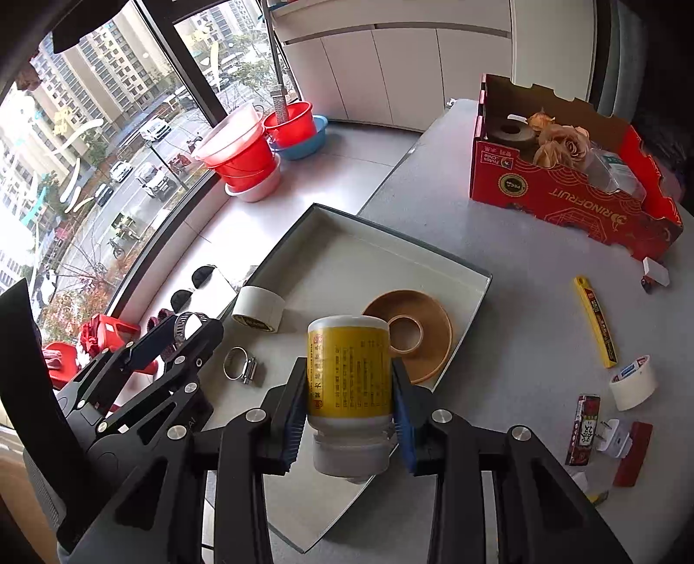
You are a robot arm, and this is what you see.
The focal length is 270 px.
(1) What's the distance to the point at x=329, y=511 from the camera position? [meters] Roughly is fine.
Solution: about 0.18 m
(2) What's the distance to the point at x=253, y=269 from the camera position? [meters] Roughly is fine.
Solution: about 1.03 m
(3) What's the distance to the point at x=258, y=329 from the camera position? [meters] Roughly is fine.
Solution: about 0.27 m
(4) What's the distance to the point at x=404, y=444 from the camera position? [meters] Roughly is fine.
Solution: about 0.07 m
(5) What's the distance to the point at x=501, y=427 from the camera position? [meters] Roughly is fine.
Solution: about 0.18 m
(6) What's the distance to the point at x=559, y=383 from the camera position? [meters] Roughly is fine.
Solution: about 0.18 m
